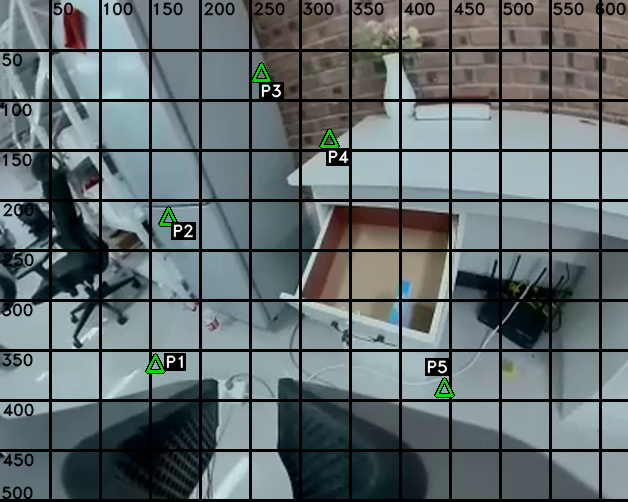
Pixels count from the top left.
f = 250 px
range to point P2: 926 millimeters
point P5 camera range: 852 millimeters
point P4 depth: 1116 millimeters
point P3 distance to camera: 913 millimeters
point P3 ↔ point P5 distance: 1390 millimeters
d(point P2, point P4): 787 millimeters
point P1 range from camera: 1085 millimeters
